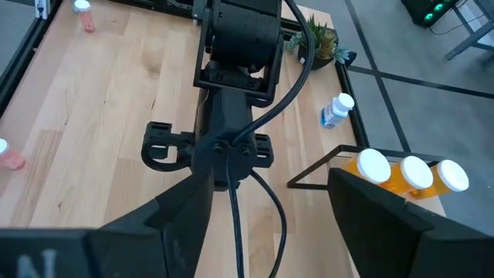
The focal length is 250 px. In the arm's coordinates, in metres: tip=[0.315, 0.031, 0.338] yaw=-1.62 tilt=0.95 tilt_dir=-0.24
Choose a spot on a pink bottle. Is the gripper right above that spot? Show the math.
Pink bottle: pixel (12, 161)
Going straight down, the gripper lands at: (198, 262)
Error right in the picture: about -0.290 m
Error up in the picture: about 0.121 m
Picture right, in the arm's axes = (cos(yaw), sin(yaw)) = (cos(-1.62), sin(-1.62)) = (-0.049, -0.999)
Picture up, in the arm's axes = (-sin(yaw), cos(yaw)) = (0.999, -0.049)
Move = error right * picture right + error up * picture up = -0.290 * (-0.049, -0.999) + 0.121 * (0.999, -0.049) = (0.135, 0.284) m
Target = tip + move = (0.315, 0.031) + (0.135, 0.284) = (0.450, 0.315) m
Distance to move = sqrt(0.135^2 + 0.284^2) = 0.314 m
Lined up (within 0.02 m)? 0.314 >= 0.02, so no
